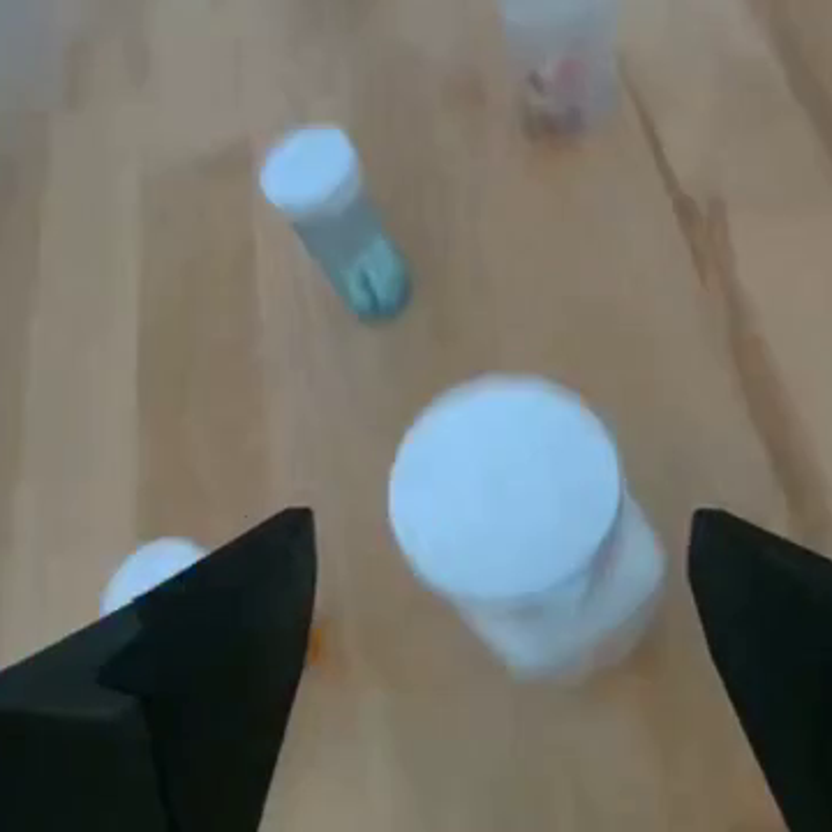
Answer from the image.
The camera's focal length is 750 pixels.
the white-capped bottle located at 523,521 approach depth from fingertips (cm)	0.9
